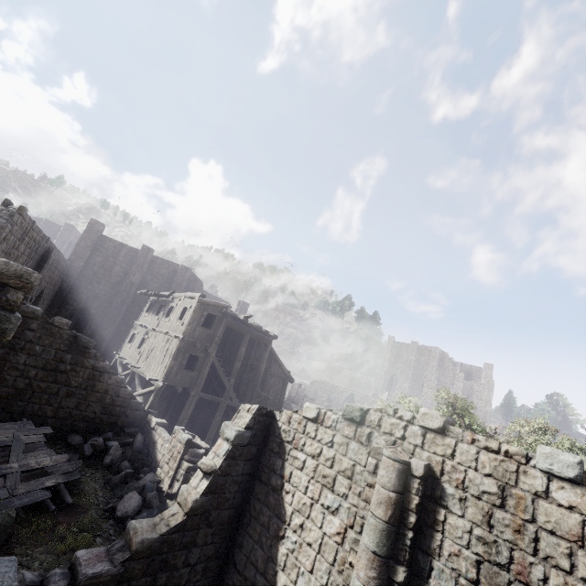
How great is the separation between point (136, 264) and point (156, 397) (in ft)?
59.8

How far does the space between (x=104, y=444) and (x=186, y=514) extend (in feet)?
25.8

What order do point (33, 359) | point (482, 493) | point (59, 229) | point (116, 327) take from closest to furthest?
point (482, 493) < point (33, 359) < point (116, 327) < point (59, 229)

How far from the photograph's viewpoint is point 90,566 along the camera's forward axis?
6.77 metres

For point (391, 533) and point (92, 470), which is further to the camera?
point (92, 470)

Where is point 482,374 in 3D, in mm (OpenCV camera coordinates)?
(39203, 16991, 60750)

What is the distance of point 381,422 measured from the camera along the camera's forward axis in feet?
25.9

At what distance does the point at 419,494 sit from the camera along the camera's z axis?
254 inches

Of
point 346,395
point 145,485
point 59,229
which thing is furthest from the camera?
point 59,229

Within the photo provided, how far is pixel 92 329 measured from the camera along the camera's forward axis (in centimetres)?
2836

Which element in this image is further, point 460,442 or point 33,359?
point 33,359

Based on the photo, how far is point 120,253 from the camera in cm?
2998

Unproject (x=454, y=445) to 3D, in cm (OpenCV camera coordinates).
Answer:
(366, 346, 664)

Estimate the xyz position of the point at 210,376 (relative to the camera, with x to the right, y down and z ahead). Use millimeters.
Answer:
(-6045, 6112, 21375)

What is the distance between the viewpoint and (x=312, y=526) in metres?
7.89

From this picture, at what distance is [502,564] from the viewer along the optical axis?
5.41 meters

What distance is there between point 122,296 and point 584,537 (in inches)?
1310

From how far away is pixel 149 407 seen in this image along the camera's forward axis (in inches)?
655

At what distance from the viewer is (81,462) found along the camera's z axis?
11086mm

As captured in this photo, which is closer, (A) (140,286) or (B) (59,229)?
(A) (140,286)

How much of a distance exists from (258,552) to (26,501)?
24.0 ft

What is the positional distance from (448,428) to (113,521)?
11334mm

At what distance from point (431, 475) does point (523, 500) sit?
65.2 inches
